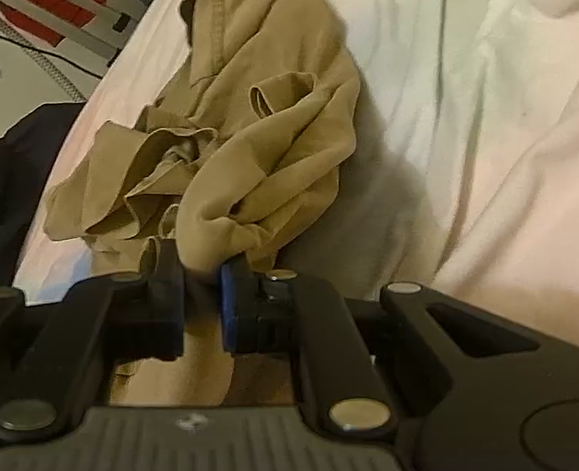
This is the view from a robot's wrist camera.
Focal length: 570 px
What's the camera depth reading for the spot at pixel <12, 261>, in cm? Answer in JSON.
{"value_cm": 67.3}
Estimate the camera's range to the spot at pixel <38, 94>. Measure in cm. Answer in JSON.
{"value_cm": 168.8}
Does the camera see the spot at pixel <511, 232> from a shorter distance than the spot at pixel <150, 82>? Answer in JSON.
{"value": true}
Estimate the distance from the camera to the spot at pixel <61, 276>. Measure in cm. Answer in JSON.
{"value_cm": 56.4}
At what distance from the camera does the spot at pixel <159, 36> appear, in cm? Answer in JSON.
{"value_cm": 59.7}
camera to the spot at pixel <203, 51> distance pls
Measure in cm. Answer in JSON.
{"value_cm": 37.8}
